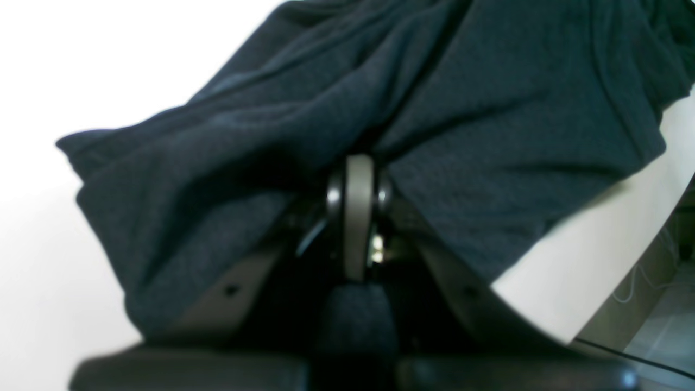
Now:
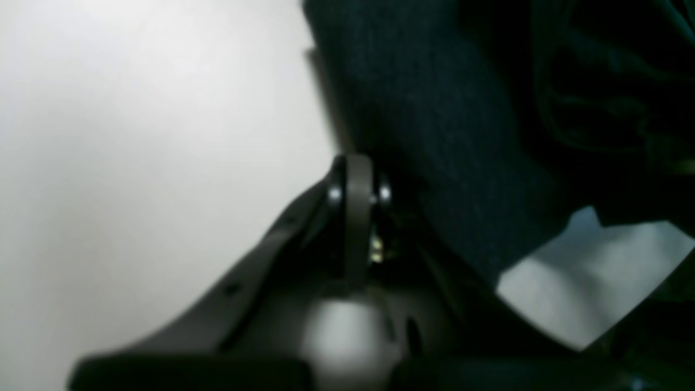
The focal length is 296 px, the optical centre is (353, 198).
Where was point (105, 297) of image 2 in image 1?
out of view
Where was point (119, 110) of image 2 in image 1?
[24, 264]
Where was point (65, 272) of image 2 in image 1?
out of view
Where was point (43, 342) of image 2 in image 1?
out of view
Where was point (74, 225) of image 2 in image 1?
[24, 376]
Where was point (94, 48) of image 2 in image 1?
out of view
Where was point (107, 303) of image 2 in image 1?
out of view
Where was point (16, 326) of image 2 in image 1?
out of view
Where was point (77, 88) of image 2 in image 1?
out of view
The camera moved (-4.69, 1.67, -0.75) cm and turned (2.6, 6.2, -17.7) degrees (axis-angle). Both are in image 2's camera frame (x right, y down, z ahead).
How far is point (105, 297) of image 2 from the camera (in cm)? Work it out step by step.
Match in image 1: out of view, so can't triangulate
Depth ≈ 8.8 cm
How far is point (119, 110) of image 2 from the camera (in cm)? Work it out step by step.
Match in image 1: (24, 264)
Lens distortion: too large to triangulate
Depth ≈ 8.8 cm
